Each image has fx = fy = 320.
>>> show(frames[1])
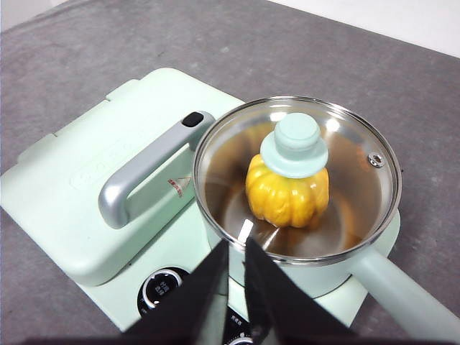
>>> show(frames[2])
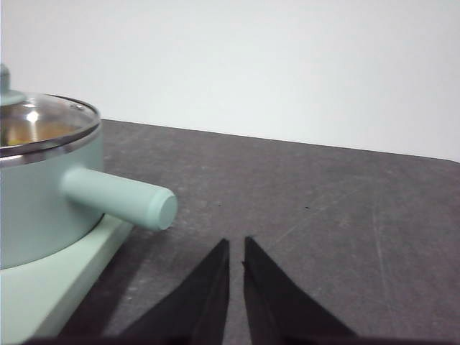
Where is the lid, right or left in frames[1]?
Right
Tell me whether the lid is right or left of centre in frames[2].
Left
